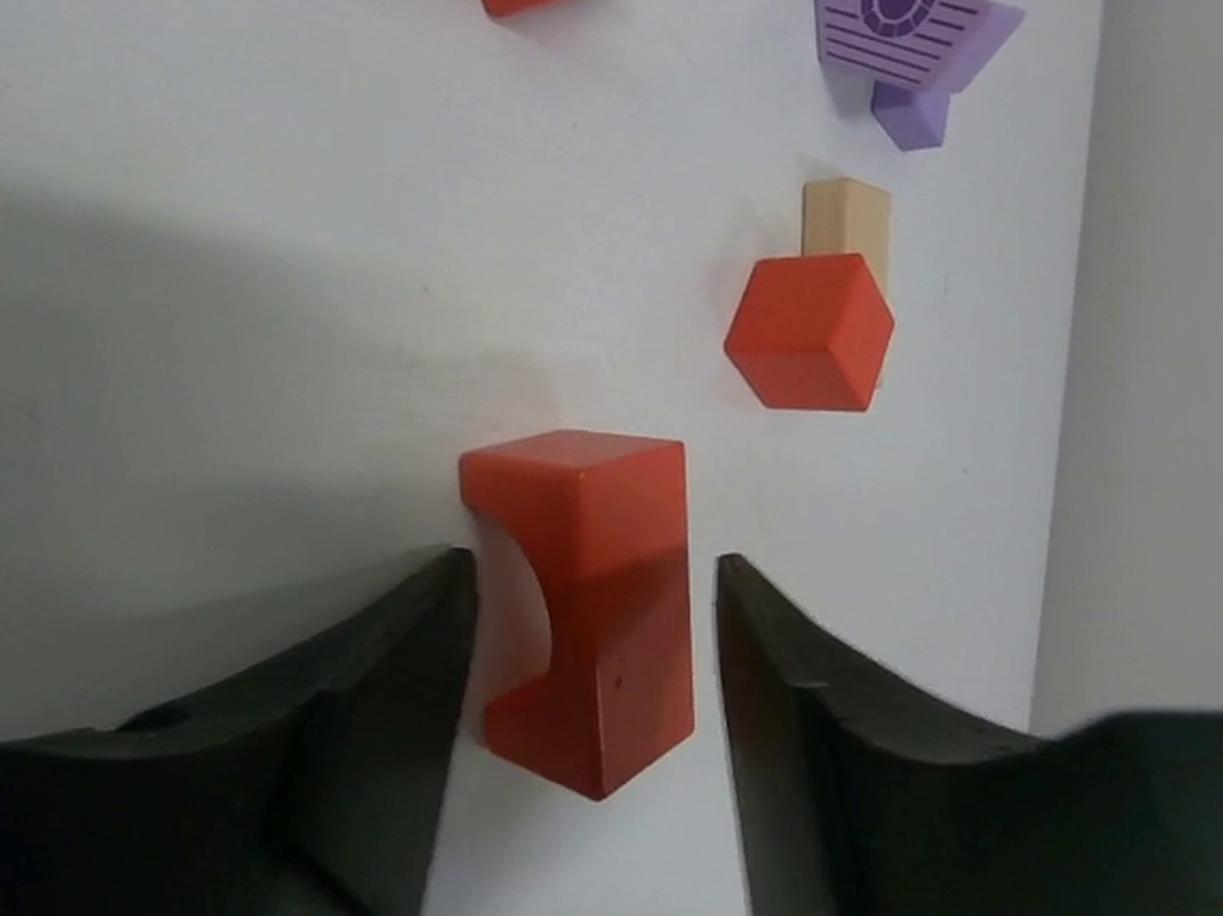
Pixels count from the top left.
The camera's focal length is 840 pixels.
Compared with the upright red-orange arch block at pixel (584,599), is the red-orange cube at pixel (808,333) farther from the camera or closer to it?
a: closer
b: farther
b: farther
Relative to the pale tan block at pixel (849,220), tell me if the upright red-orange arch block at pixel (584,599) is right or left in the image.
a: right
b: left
b: left
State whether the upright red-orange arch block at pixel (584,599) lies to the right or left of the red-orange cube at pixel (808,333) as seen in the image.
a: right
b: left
b: left
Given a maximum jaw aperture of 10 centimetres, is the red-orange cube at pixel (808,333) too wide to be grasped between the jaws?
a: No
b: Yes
a: No
